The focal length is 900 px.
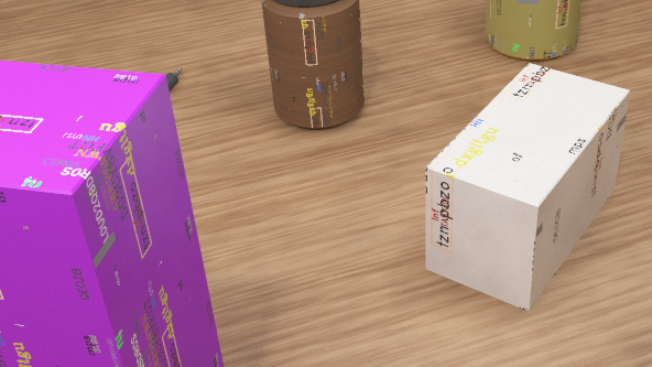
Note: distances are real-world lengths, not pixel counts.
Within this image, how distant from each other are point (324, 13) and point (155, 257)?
29.0cm

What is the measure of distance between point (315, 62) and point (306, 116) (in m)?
0.044

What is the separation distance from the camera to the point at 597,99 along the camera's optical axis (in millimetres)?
510

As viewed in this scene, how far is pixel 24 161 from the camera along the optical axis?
0.282 metres

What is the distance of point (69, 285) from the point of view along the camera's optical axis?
293 mm

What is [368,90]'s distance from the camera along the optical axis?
673 millimetres

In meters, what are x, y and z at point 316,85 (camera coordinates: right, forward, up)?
(-0.006, 0.607, 0.066)

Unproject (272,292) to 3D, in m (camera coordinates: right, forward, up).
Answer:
(-0.030, 0.510, -0.061)

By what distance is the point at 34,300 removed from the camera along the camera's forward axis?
0.302 m

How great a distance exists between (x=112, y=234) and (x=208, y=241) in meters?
0.255

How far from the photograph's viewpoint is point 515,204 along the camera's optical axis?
44.7cm

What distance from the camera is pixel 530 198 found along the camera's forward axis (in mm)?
443

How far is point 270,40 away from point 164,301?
0.300m

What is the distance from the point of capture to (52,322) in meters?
0.307
